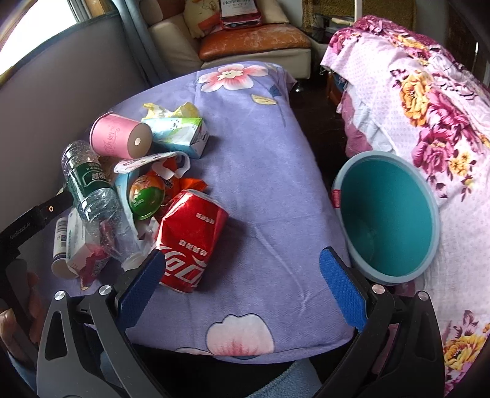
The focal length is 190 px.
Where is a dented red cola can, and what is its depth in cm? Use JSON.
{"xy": [191, 242], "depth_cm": 16.6}
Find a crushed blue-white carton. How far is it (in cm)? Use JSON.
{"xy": [184, 135], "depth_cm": 24.4}
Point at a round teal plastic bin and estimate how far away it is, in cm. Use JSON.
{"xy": [389, 217], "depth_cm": 34.1}
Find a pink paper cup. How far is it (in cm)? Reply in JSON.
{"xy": [119, 136], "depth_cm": 20.3}
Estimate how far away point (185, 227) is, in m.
0.168
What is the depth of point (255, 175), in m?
0.237
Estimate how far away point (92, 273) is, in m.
0.172
